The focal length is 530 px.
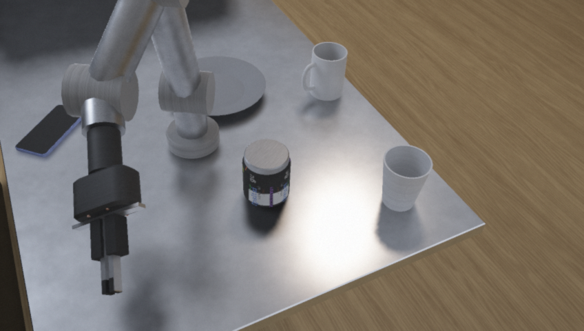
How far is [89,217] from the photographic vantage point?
762 millimetres

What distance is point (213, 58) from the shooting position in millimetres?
1316

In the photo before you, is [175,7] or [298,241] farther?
[298,241]

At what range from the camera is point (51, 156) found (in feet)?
3.540

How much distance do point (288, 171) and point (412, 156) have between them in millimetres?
236

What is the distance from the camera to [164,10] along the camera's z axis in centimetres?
79.5

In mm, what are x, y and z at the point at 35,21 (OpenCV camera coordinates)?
(-696, -391, 1448)

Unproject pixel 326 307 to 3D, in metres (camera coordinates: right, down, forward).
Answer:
(0.107, 0.444, 1.674)

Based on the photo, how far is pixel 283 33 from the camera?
1.450m

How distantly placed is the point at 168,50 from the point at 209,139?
248 millimetres

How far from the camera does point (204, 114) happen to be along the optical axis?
1.035 metres

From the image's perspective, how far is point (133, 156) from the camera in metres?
1.088

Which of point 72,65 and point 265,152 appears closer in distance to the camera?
point 72,65

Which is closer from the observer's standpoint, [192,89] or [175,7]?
[175,7]

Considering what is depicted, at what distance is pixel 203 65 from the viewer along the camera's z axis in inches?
51.31

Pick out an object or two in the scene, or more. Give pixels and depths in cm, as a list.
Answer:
- phone [48,132]: 111.7 cm
- cup [407,165]: 101.2 cm
- mug [326,71]: 118.7 cm
- jar [266,173]: 93.8 cm

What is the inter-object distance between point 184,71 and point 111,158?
0.230 m

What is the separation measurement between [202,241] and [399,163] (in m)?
0.393
